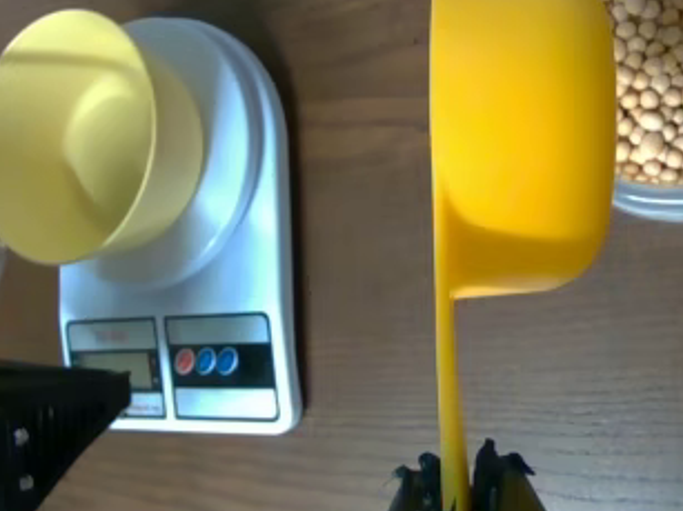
the spot at pixel [681, 376] vs the spot at pixel [323, 18] nearer camera: The spot at pixel [681, 376]
distance from camera to the spot at pixel [379, 196]: 14 in
farther from viewpoint the spot at pixel [339, 481] vs the spot at pixel [94, 341]: The spot at pixel [94, 341]
d(the spot at pixel [94, 341], the spot at pixel [339, 481]): 6 in
lens-to-spot at pixel [127, 149] distance: 15 in
Euclidean distance the spot at pixel [379, 196] to the spot at pixel [127, 149]: 5 in
